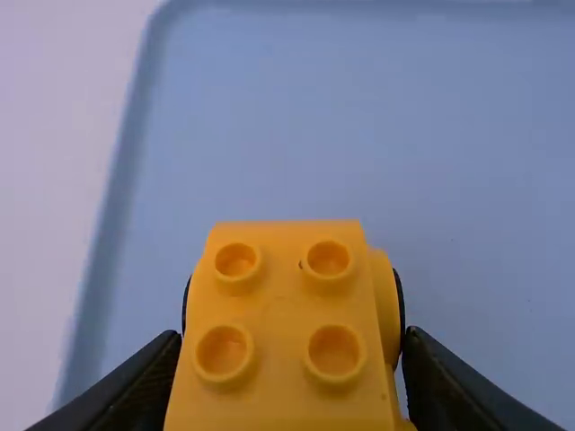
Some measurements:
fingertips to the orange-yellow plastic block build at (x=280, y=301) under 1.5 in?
yes
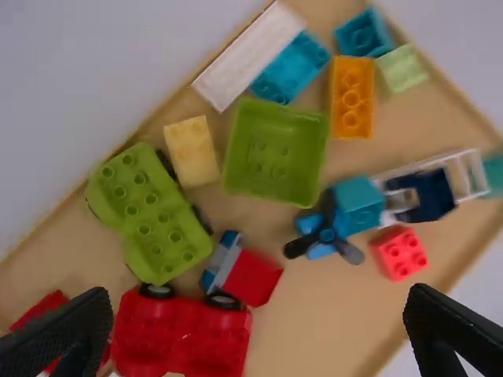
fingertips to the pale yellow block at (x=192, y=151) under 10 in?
yes
